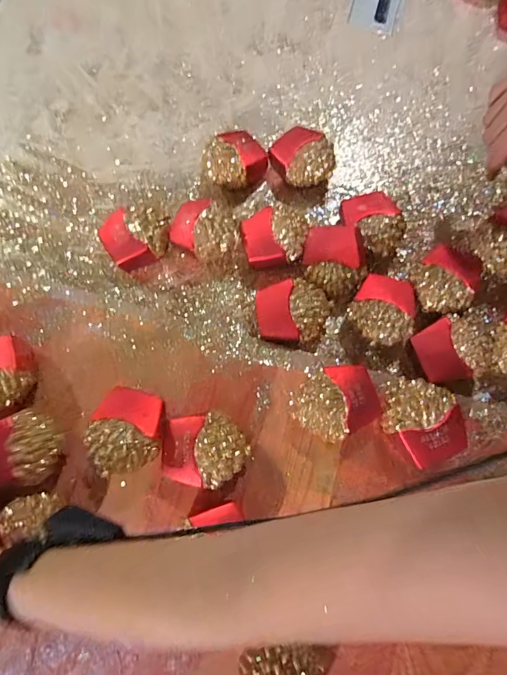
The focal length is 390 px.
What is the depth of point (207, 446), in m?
0.379
